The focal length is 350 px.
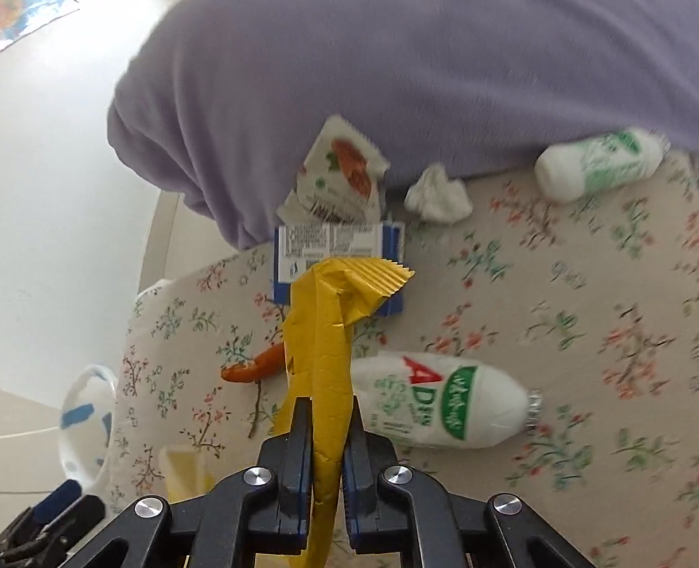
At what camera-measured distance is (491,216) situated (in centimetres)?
23.6

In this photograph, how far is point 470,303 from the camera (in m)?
0.215

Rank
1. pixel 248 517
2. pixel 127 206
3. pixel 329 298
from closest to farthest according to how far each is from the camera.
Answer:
1. pixel 248 517
2. pixel 329 298
3. pixel 127 206

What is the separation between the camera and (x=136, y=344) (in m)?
0.345

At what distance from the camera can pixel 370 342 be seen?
232 mm

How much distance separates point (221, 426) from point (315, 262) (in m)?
0.149

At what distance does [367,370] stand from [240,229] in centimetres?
20.0

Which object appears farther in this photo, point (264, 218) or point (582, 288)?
point (264, 218)

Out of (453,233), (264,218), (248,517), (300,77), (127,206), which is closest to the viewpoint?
(248,517)

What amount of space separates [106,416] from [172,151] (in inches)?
18.17

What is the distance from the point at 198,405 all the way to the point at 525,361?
0.833ft

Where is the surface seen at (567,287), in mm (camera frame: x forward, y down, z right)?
(191, -1, 136)

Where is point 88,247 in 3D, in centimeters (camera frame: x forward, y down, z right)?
(73.9, -11.3, -67.6)

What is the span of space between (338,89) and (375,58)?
0.032m

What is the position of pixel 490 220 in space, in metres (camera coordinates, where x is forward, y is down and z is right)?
(0.235, -0.047, 0.100)

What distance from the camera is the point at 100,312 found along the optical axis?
2.365 feet

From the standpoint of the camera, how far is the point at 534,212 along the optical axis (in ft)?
0.730

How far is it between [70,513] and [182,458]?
0.134 m

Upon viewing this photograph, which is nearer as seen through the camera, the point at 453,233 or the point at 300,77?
the point at 300,77

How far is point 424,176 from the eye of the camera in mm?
236

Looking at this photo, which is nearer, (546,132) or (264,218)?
(546,132)

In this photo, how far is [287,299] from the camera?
24.8cm

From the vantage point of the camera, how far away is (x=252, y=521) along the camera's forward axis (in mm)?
59
